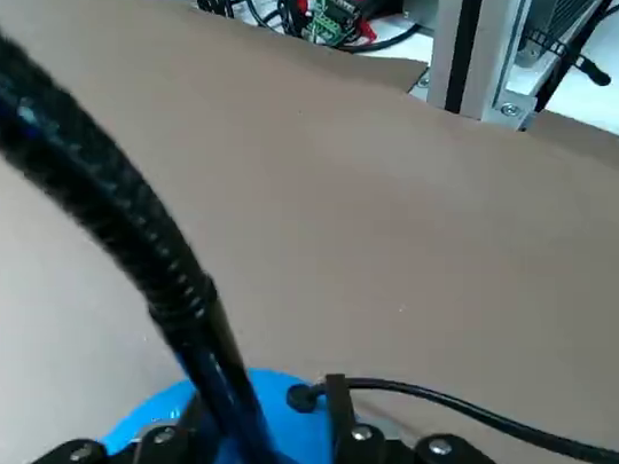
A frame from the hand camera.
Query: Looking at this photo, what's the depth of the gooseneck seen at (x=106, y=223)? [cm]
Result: Roughly 5.3 centimetres
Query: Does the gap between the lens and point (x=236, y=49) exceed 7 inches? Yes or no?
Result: Yes
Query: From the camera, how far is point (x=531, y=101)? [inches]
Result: Roughly 11.2 inches
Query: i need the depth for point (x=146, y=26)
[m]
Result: Roughly 0.417 metres
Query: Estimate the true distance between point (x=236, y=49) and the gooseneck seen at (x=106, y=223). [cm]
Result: Roughly 35.7 centimetres
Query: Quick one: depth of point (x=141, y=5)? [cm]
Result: Roughly 44.7 centimetres
